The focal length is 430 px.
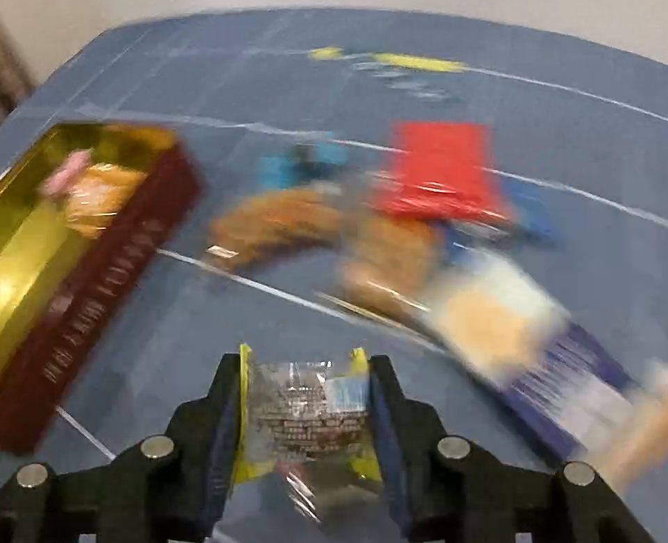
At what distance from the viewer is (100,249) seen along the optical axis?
0.21m

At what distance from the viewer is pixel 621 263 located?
0.663 ft

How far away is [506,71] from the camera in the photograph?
31.5 cm

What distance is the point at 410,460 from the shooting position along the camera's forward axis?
7.6 centimetres

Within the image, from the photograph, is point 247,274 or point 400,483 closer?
point 400,483

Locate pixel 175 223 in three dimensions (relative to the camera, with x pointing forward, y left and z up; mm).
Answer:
(260, 101, 30)

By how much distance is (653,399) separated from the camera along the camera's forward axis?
14.7 centimetres

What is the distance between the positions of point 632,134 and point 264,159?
0.931 ft

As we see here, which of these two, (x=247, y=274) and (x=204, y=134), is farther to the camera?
(x=204, y=134)

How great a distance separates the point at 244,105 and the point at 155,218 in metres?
0.15

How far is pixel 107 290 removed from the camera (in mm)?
217

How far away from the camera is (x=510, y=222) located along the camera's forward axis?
0.21 metres

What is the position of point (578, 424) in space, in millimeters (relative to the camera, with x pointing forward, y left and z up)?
(150, -104, -65)

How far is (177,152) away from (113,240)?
70 millimetres

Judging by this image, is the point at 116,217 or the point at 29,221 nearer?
the point at 116,217

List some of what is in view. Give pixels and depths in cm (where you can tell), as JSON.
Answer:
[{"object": "blue box", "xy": [533, 342], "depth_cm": 17.5}, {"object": "red packet", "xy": [440, 173], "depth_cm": 22.4}, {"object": "tin", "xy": [48, 280]}, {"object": "yellow-edged snack packet", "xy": [304, 412], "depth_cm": 11.7}]

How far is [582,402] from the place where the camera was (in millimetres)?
155

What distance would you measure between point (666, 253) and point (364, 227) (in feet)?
0.61
